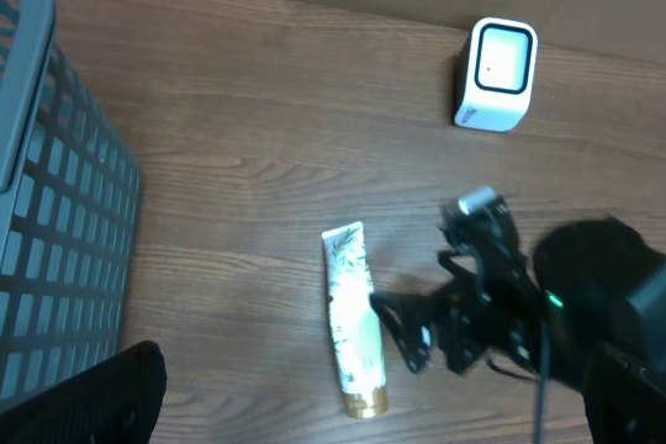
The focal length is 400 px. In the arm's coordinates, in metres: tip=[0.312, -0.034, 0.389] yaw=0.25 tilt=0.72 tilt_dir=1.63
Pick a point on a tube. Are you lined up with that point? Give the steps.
Tube: pixel (350, 313)
Where the gripper would land if it went straight down: (312, 333)
Error right in the image ≈ 0.041 m
Error up in the image ≈ 0.022 m
Image right, in the arm's axes = (cos(yaw), sin(yaw)) = (cos(0.25), sin(0.25)) = (0.969, 0.247)
Image up, in the arm's axes = (-sin(yaw), cos(yaw)) = (-0.247, 0.969)
Move = error right · image right + error up · image up = 0.041 · (0.969, 0.247) + 0.022 · (-0.247, 0.969) = (0.034, 0.031) m
New position = tip + move = (0.312, -0.034) + (0.034, 0.031) = (0.346, -0.003) m
Length of the move = √(0.034² + 0.031²) = 0.046 m
Lined up (within 0.02 m)? 0.046 ≥ 0.02, so no
